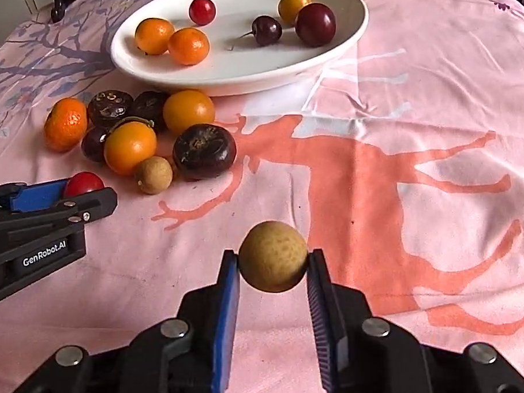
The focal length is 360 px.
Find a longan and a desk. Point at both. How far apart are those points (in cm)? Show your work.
Longan: at (273, 264), depth ≈ 11.2 cm
Desk: at (483, 153), depth ≈ 21.5 cm
Offset in the image plane ≈ 15.0 cm
Depth offset = 21.5 - 11.2 = 10.3 cm
Straight-line distance = sqrt(offset in the image plane^2 + depth offset^2) = sqrt(15.0^2 + 10.3^2) = 18.2 cm
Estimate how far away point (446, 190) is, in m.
0.201
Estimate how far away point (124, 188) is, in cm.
23.0
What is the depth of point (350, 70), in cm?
29.4
